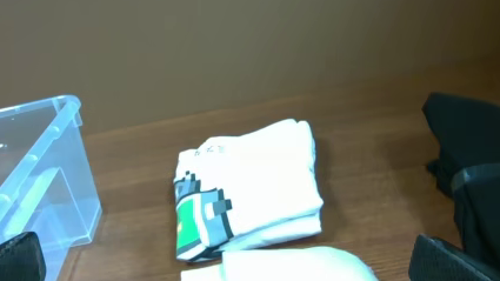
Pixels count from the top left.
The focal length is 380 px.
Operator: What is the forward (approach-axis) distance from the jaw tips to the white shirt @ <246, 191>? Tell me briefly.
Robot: Estimated 23.3 cm.
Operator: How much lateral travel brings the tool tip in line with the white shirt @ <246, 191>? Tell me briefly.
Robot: Around 0.8 cm right.
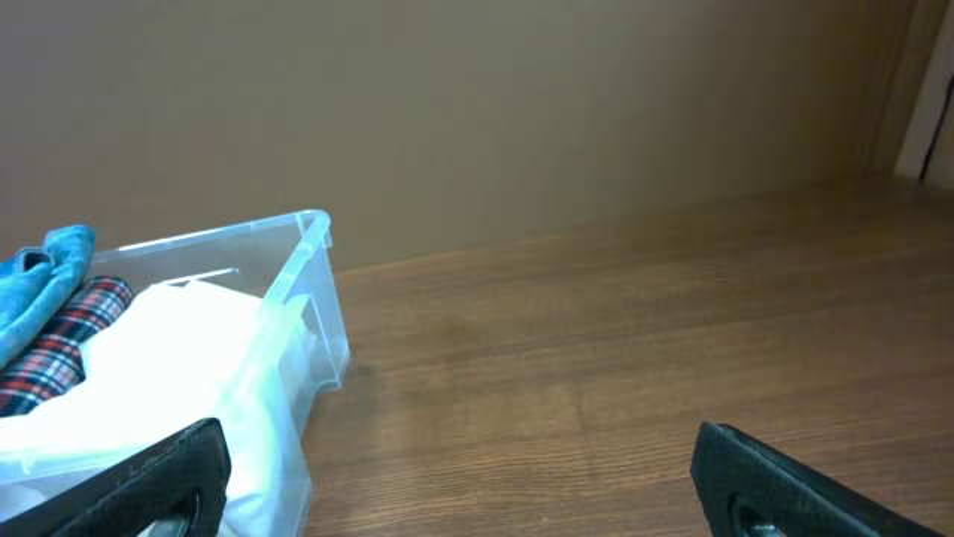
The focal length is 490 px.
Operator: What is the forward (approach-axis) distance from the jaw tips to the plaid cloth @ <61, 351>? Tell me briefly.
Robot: Estimated 20.2 cm.
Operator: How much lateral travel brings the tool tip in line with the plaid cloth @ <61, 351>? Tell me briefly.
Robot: Around 28.4 cm left.
